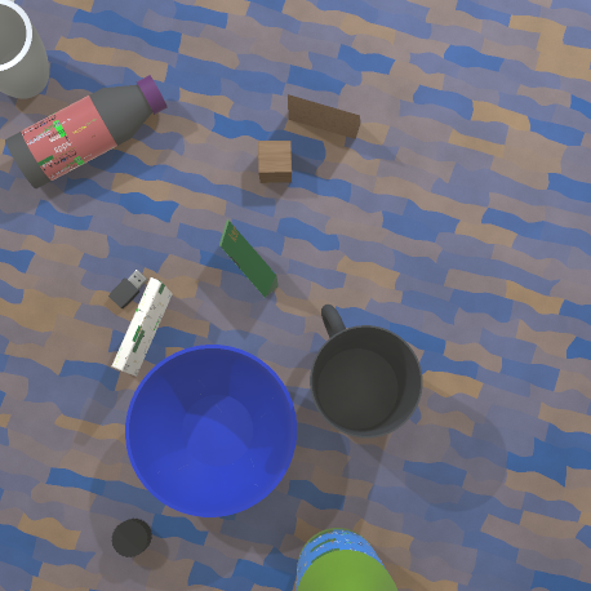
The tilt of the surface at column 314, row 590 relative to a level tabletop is 64 degrees.
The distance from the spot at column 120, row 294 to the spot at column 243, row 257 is 0.110 m.
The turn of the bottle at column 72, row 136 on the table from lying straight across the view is 29 degrees.
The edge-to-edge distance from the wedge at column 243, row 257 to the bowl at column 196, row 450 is 0.064 m.
